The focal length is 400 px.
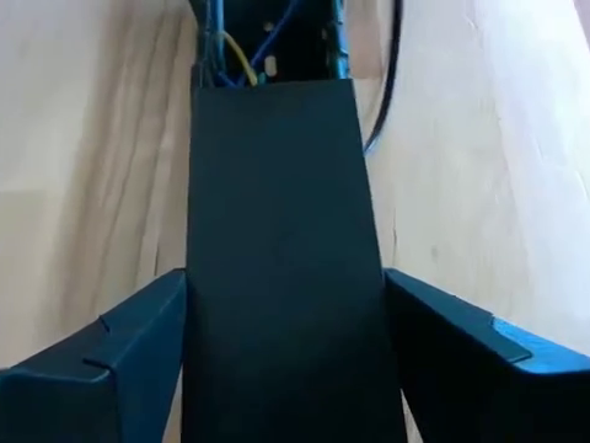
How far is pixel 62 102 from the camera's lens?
148 mm

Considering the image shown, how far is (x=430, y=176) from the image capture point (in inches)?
5.60

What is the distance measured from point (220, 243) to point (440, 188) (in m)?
0.083

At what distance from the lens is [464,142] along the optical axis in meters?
0.147

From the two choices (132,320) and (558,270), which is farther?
(558,270)

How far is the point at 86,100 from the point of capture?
149mm

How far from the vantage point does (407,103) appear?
152 millimetres

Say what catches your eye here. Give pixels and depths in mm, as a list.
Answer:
- flat black strip (278, 222): 97 mm

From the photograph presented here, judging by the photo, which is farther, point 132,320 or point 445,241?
point 445,241

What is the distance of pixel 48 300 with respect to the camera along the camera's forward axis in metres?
0.120

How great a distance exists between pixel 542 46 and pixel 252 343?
0.526 feet

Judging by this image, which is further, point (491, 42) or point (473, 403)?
point (491, 42)

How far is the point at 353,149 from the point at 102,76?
0.361 feet

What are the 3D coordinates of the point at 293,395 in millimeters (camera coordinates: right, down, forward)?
(-1, 36, 82)

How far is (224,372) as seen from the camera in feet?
0.270

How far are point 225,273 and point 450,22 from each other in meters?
0.141

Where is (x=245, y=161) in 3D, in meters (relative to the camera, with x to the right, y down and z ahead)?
(-0.013, -0.016, 0.104)

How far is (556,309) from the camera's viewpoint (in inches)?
5.07
